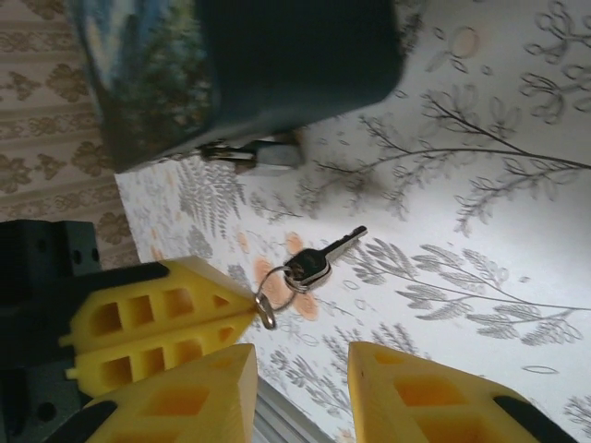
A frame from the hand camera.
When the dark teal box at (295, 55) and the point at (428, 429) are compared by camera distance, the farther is the dark teal box at (295, 55).
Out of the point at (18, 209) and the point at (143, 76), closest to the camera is the point at (143, 76).
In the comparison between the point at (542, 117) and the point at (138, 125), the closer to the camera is the point at (542, 117).
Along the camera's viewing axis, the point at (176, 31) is 95 mm out.
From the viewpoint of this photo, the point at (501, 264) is 123 mm away.
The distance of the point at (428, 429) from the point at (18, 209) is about 775 mm.
